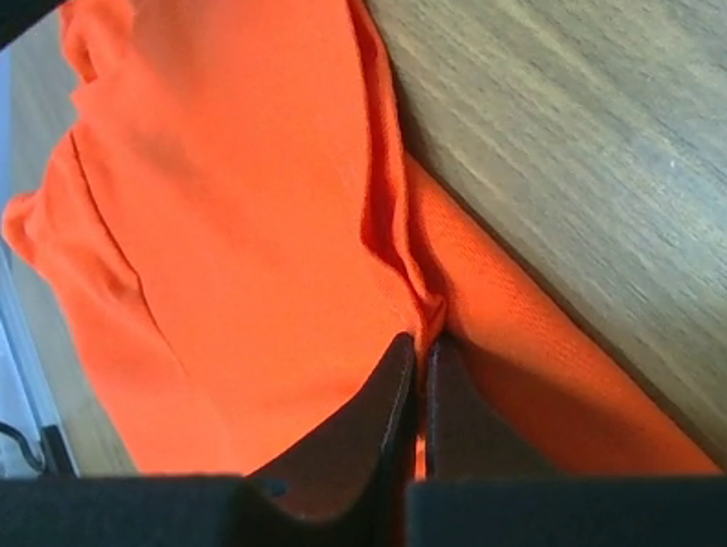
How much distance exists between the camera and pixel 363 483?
77 millimetres

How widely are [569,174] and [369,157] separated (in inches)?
1.86

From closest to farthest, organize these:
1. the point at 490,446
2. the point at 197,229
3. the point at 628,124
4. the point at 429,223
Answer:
the point at 490,446, the point at 628,124, the point at 429,223, the point at 197,229

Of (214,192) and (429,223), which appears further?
(214,192)

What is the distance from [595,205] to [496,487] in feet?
0.29

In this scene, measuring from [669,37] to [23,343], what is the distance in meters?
0.61

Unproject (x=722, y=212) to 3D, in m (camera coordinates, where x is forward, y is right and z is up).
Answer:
(0.097, 0.051, 0.009)

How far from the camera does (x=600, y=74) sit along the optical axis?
110 mm

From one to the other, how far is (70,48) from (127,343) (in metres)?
0.12

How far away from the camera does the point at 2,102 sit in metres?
0.57

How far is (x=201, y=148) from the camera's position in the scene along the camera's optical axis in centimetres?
22.0

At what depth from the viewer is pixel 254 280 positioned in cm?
20.3

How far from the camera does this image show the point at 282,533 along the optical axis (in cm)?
4.5

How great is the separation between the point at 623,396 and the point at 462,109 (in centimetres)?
6.2

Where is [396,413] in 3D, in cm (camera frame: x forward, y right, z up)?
(10.3, 0.5, -2.0)

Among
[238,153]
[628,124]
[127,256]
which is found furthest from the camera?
[127,256]

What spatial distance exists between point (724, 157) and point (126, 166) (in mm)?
214

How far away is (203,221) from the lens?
0.22m

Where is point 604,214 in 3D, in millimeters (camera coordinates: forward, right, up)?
(114, 39, 10)

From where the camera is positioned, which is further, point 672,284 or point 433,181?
point 433,181

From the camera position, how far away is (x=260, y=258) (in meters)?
0.20

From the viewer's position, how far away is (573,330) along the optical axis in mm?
122
